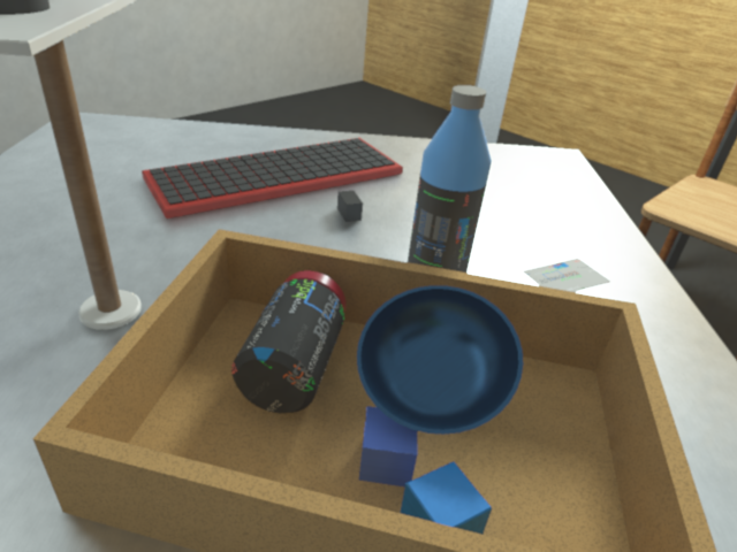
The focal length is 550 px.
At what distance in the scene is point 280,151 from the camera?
0.842 metres

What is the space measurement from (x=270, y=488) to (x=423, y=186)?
13.01 inches

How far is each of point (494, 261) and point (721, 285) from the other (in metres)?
1.975

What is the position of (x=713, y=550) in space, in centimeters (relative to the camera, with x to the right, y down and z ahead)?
(18.0, 14.4, 29.7)

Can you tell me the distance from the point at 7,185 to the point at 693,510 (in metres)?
0.821

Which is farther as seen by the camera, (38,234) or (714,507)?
(38,234)

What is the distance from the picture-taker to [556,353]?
0.509 m

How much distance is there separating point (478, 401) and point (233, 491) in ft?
0.610

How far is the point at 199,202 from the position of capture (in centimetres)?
69.2

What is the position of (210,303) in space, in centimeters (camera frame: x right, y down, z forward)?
(-14.7, 2.5, 50.5)

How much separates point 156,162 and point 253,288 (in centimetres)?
38.9

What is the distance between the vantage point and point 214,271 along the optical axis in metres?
0.502

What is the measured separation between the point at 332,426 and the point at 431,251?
0.214 metres

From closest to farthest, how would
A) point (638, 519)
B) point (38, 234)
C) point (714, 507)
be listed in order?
point (638, 519) → point (714, 507) → point (38, 234)

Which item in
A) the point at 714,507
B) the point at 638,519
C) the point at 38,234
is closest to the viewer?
the point at 638,519

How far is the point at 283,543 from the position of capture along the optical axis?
1.035ft

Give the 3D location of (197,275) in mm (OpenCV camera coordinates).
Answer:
(-147, -1, 467)

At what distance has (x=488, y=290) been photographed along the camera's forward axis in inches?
19.16

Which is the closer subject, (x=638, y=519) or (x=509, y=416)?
(x=638, y=519)

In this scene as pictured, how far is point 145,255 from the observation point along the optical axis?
1.998 feet

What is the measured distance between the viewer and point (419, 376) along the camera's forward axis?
420 millimetres

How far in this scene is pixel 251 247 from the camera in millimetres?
513
